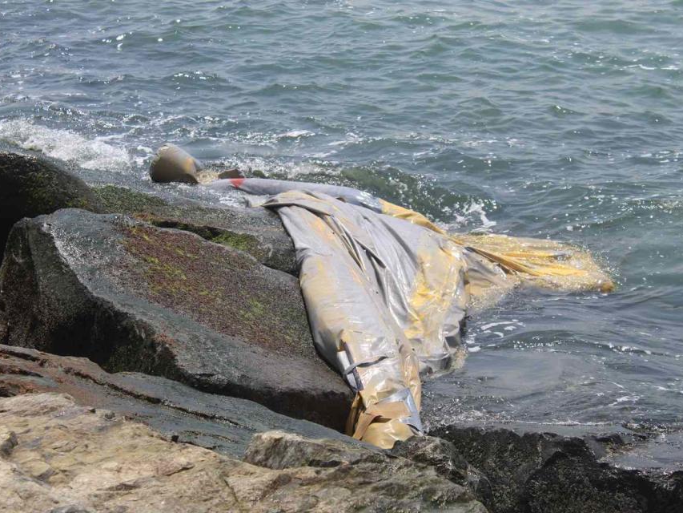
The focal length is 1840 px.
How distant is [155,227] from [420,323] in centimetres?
231

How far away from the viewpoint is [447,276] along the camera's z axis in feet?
47.6

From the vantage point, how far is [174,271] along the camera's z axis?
11141 mm

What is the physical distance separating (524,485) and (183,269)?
10.8 ft

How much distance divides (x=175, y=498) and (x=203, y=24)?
28.7 meters

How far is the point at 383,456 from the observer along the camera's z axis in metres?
6.31

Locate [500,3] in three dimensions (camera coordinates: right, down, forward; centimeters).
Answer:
(307, -489, 3559)

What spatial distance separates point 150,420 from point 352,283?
5298 millimetres

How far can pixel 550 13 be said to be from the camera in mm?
33874

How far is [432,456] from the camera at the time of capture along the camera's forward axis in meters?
7.48

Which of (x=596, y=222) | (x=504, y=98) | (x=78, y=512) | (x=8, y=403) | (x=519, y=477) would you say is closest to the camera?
(x=78, y=512)

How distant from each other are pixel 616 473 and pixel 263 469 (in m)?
3.18

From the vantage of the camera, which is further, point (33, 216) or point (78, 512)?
point (33, 216)

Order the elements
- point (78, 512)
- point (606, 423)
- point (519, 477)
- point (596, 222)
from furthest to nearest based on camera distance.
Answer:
1. point (596, 222)
2. point (606, 423)
3. point (519, 477)
4. point (78, 512)

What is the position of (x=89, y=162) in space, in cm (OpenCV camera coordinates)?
(-303, -113, 2199)

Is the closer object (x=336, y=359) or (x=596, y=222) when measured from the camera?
(x=336, y=359)

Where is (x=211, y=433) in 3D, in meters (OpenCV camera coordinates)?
(-0.52, 0.71, 7.41)

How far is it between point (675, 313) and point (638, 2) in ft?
63.1

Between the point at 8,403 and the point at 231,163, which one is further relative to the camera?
the point at 231,163

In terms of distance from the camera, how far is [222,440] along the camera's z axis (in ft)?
23.6

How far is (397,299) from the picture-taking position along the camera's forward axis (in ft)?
45.0

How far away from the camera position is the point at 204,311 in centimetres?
1065

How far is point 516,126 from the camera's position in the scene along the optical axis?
24675 millimetres
